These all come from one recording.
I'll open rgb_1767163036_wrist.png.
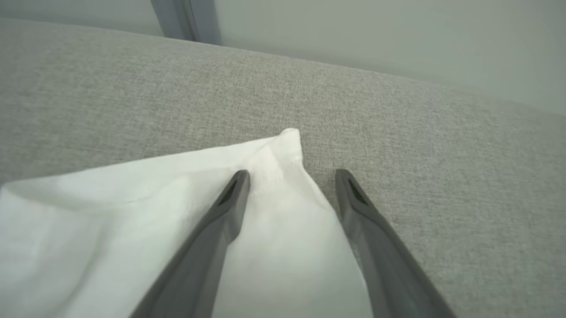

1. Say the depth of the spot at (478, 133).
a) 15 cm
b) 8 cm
a
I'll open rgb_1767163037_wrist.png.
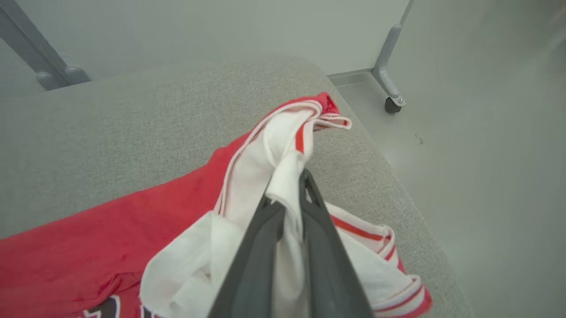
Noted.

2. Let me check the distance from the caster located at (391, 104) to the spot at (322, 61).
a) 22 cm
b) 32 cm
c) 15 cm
b
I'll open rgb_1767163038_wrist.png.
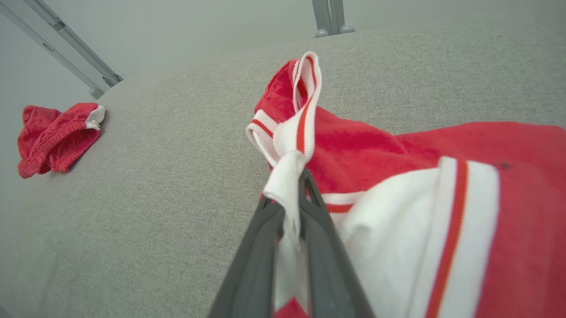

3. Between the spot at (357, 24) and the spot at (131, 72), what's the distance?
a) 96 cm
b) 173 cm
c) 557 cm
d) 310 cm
a
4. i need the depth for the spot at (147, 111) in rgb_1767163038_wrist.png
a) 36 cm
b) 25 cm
a
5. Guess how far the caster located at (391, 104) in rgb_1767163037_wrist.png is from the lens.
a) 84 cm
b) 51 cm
a
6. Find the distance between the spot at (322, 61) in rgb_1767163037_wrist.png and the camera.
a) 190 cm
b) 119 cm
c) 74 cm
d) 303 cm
c
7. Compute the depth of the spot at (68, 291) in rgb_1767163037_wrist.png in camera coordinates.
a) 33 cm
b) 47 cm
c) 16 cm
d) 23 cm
c
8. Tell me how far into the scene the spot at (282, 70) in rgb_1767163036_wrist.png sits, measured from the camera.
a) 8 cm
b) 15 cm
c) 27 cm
b
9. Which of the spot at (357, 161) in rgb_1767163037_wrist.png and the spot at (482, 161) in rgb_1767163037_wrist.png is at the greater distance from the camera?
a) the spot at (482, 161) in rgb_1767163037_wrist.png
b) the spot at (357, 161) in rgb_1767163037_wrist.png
a
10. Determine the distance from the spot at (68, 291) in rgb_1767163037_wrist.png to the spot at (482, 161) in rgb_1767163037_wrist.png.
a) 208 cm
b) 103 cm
b
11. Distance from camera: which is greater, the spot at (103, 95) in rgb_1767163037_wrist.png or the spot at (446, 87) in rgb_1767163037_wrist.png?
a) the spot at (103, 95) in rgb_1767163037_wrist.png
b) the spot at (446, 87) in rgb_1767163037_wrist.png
b
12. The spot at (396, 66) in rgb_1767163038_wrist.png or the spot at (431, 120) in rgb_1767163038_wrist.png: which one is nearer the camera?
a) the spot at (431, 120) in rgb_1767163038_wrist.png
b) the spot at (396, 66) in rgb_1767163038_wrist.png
a
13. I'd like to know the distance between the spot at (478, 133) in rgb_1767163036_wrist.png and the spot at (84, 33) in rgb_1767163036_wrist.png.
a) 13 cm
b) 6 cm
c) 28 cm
c
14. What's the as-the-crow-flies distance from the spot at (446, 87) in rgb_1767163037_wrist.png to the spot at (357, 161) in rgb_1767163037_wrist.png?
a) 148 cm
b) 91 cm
b
